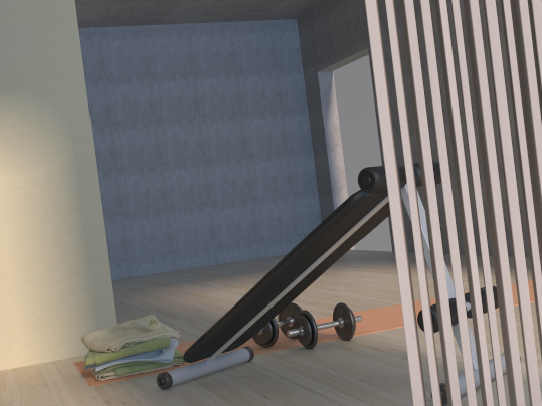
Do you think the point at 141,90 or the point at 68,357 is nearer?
the point at 68,357

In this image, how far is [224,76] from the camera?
10.4m

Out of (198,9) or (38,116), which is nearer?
(38,116)

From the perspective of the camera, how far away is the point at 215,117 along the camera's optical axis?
1034 centimetres

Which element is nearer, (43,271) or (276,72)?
(43,271)

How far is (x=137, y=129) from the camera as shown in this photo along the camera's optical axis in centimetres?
1007

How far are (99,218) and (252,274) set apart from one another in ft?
12.1

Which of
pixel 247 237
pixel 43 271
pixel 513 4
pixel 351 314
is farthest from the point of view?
pixel 247 237

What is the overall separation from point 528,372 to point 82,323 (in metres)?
3.56

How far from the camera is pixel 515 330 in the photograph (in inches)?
54.6

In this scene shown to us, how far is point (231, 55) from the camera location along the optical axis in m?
10.4

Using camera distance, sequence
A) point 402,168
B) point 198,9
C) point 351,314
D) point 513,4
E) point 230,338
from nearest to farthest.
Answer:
point 513,4
point 402,168
point 230,338
point 351,314
point 198,9

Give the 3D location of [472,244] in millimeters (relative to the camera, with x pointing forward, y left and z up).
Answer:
(1370, -313, -65)

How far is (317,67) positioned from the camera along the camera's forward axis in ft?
33.6

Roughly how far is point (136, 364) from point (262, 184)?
666cm

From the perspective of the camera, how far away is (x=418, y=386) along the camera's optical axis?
134 centimetres

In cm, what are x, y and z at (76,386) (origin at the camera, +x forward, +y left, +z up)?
(382, 81, -77)

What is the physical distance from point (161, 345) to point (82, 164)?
4.07 feet

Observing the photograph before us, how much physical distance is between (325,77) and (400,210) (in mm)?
9072

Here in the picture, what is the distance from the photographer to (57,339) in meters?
4.62

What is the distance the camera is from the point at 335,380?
127 inches

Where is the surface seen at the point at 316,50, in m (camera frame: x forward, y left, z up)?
(10.21, -0.52, 1.74)

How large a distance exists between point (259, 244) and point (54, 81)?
19.6ft
